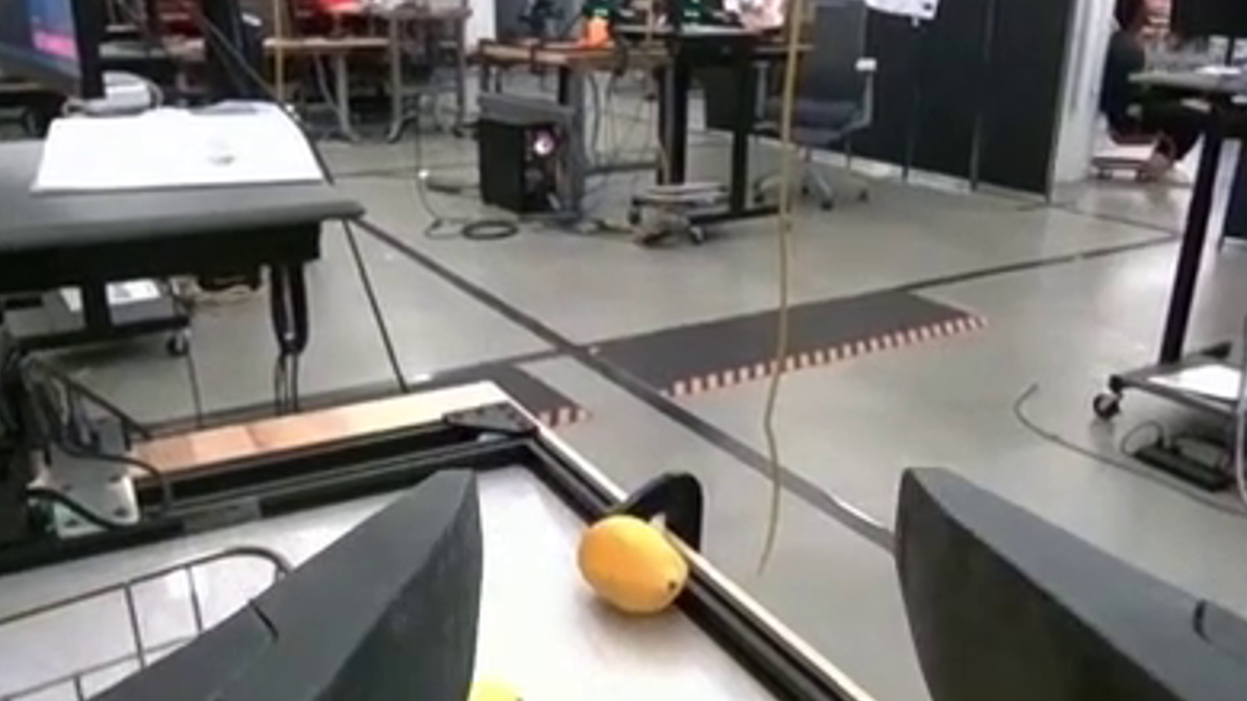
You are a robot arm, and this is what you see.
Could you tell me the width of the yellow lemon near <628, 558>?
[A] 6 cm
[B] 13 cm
A
